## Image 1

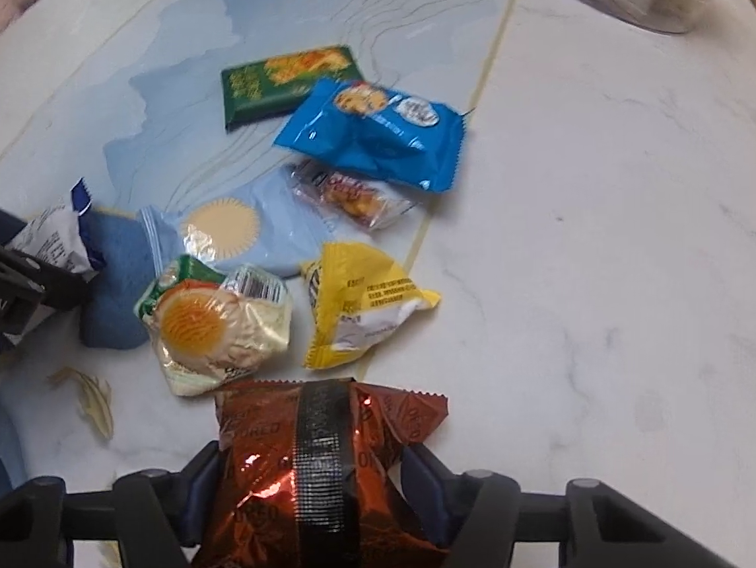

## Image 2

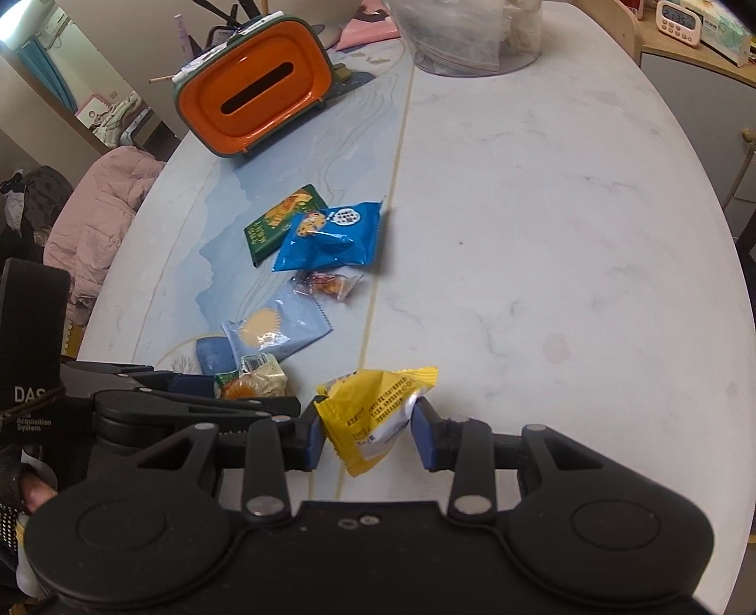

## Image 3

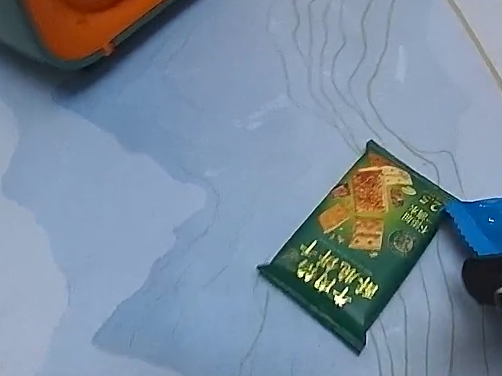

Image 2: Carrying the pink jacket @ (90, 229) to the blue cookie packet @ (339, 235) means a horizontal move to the right in the frame.
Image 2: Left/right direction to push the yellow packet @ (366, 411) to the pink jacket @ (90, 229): left.
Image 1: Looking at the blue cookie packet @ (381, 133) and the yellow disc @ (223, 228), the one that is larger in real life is the blue cookie packet.
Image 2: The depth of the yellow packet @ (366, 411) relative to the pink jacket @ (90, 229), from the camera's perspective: closer.
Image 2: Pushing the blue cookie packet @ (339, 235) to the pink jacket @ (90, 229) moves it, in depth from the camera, farther
